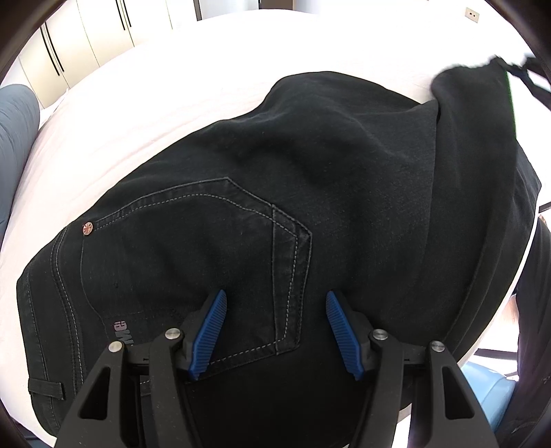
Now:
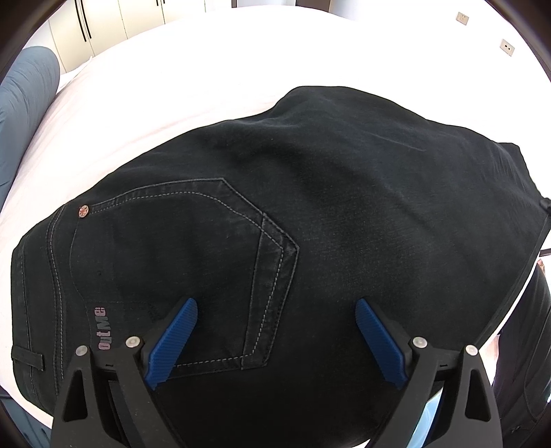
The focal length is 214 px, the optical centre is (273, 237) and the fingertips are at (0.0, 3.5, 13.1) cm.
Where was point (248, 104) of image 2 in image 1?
[235, 105]
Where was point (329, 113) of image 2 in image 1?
[315, 92]
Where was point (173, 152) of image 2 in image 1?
[172, 159]
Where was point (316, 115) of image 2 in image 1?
[301, 97]
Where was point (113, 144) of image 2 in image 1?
[108, 163]
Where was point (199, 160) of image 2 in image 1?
[200, 163]
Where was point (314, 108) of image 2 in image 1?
[298, 91]
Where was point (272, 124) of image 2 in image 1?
[263, 119]
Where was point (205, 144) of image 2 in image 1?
[204, 149]
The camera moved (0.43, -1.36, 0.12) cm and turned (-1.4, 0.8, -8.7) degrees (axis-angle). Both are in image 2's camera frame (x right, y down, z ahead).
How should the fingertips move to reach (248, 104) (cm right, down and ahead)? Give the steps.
Match in image 1: (235, 105)
Lens distortion: too large to triangulate
Depth by eye ≈ 19.7 cm
Right of the camera ≈ -2.7 cm
Down from the camera ≈ -14.3 cm
From the fingertips = (right, down, depth) - fingertips = (-2.7, -14.3, 19.7) - (0.0, 3.5, 13.1) = (-2.7, -17.8, 6.6) cm
Between the fingers? no
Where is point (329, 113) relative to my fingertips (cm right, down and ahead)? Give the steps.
Match in image 1: (315, 92)
Lens distortion: too large to triangulate
Depth by eye ≈ 14.3 cm
Right of the camera ≈ 4.4 cm
Down from the camera ≈ -9.7 cm
From the fingertips = (right, down, depth) - fingertips = (4.4, -9.7, 14.3) - (0.0, 3.5, 13.1) = (4.4, -13.2, 1.2) cm
Between the fingers? no
